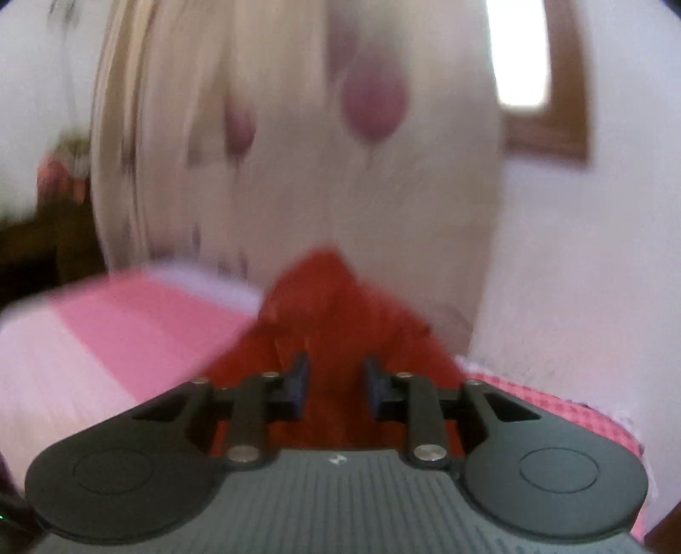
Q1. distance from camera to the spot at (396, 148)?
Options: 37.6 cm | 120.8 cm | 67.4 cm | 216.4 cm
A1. 37.6 cm

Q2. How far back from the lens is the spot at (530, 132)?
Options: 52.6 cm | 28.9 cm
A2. 28.9 cm

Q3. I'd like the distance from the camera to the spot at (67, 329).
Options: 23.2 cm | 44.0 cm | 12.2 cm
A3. 44.0 cm

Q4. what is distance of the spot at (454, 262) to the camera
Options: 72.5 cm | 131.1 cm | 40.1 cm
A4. 40.1 cm

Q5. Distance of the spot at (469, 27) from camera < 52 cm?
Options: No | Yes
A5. Yes

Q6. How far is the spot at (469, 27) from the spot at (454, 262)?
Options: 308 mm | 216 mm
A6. 308 mm

